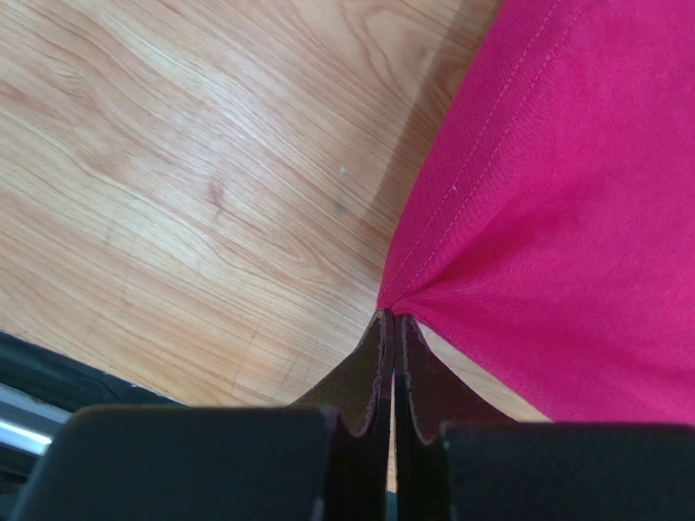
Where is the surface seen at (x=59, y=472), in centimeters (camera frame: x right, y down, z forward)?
(-1.9, 1.4, 3.3)

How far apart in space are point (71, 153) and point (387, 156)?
10.8cm

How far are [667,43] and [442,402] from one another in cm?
16.2

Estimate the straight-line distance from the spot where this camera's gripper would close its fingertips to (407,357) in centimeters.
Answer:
4.5

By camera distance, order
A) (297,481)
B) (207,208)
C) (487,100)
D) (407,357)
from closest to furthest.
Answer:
(297,481) < (407,357) < (487,100) < (207,208)

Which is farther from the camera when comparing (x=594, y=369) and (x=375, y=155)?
(x=594, y=369)

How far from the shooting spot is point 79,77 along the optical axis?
161 millimetres

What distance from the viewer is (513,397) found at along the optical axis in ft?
0.68

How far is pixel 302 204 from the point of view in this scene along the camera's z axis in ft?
0.58

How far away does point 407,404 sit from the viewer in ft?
0.26

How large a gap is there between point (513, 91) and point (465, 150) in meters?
0.03

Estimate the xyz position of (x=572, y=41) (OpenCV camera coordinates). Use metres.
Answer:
(0.076, -0.074, 0.152)

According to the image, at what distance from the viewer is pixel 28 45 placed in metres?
0.16

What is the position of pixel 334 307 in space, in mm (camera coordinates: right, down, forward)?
(-5, 19, 192)

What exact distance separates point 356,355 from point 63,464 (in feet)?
0.25

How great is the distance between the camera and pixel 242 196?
0.578ft

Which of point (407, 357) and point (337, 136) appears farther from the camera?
point (337, 136)

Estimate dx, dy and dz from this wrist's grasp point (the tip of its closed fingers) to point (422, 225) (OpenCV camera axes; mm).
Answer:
(11, -33, 13)

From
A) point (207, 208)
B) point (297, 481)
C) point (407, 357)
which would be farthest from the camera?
point (207, 208)

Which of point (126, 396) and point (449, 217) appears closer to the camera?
point (449, 217)

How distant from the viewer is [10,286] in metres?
0.18

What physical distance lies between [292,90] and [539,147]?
0.290 ft

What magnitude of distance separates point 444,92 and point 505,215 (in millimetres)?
50

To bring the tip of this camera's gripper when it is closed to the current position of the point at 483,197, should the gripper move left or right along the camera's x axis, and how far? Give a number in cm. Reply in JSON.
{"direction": "right", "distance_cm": 3.3}

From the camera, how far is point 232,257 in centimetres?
18.4

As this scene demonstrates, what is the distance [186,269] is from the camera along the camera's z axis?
0.606 ft

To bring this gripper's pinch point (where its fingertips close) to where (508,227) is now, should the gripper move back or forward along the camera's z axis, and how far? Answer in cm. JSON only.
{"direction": "forward", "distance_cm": 2.3}
